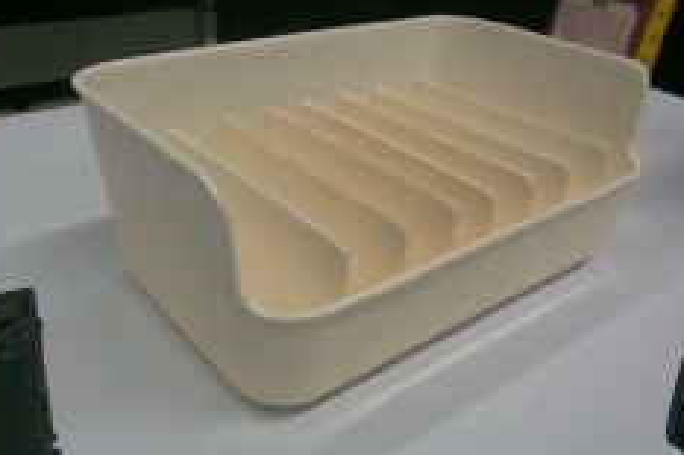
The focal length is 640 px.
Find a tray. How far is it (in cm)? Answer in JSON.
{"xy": [162, 206], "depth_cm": 21.9}
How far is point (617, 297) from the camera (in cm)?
30.0
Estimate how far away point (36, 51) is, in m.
1.590
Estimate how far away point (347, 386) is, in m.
0.245
